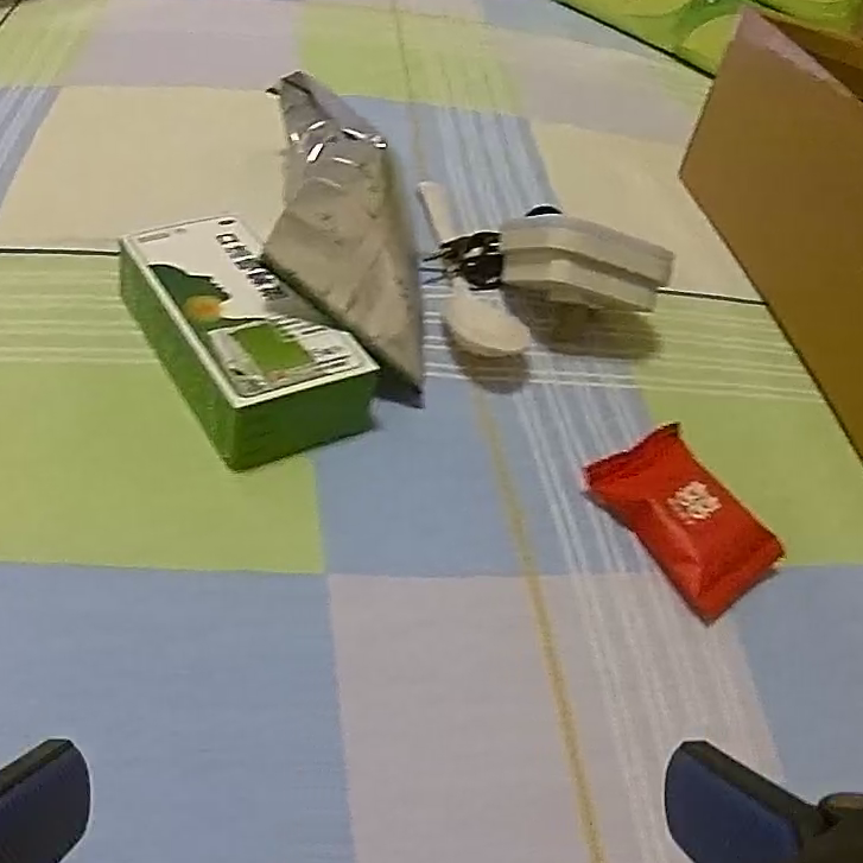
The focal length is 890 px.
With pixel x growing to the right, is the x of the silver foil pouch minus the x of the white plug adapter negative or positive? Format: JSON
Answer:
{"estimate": "negative"}
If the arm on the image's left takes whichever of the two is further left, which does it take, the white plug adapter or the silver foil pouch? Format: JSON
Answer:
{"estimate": "the silver foil pouch"}
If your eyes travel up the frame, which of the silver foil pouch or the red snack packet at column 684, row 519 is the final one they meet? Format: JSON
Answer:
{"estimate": "the silver foil pouch"}
